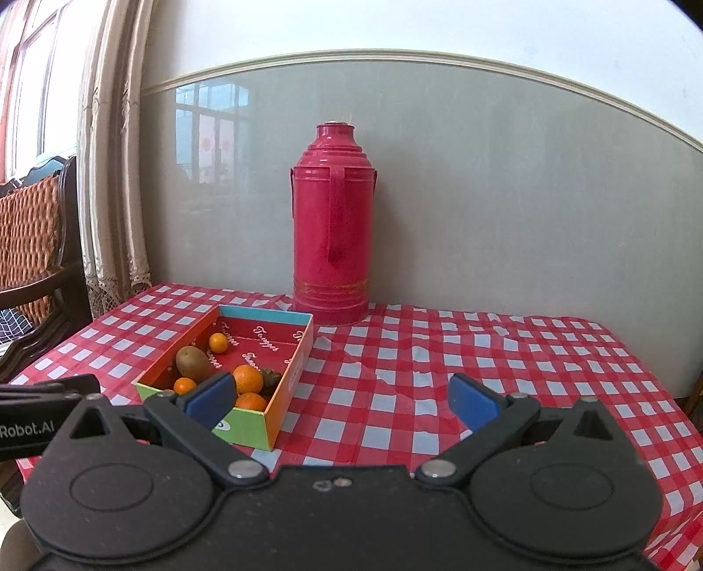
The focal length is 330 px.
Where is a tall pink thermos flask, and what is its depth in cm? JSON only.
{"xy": [333, 179], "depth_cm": 47.3}
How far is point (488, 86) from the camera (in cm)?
52.6
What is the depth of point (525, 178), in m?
0.579
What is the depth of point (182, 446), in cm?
6.3
